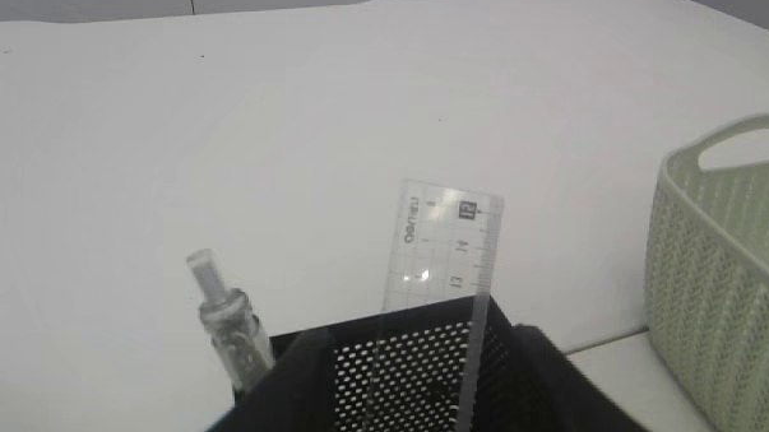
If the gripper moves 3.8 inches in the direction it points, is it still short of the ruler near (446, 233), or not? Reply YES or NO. NO
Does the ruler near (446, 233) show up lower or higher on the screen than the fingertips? higher
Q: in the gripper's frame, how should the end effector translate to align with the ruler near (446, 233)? right: 0.3 inches; up: 0.2 inches
